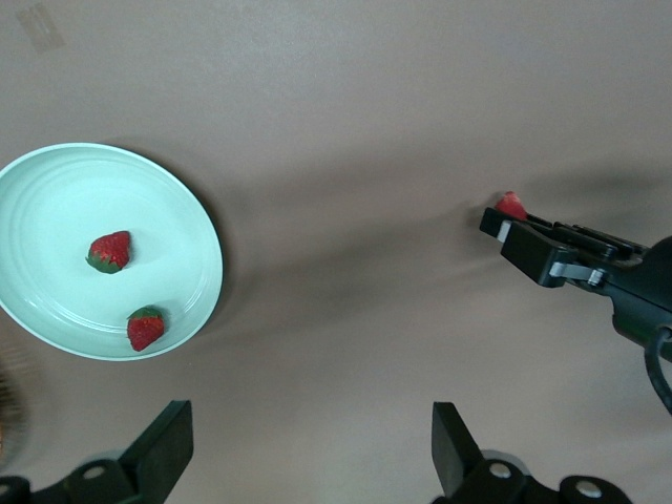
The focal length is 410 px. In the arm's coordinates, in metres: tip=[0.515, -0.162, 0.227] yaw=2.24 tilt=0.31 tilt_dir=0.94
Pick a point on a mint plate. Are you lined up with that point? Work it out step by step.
Mint plate: at (200, 252)
Going straight down, the gripper lands at: (305, 229)
Gap right in the image ≈ -0.097 m
Gap up in the image ≈ -0.014 m
Image right, in the arm's axes = (cos(yaw), sin(yaw)) = (cos(2.24), sin(2.24)) = (-0.620, 0.784)
Image up, in the arm's axes = (-sin(yaw), cos(yaw)) = (-0.784, -0.620)
Move = gap right × image right + gap up × image up = -0.097 × (-0.620, 0.784) + (-0.014) × (-0.784, -0.620) = (0.071, -0.067) m
Target = tip + move = (0.515, -0.162) + (0.071, -0.067) = (0.586, -0.229) m
Distance to move = √(0.071² + (-0.067)²) = 0.098 m
Lined up (within 0.02 m)? 0.098 ≥ 0.02, so no
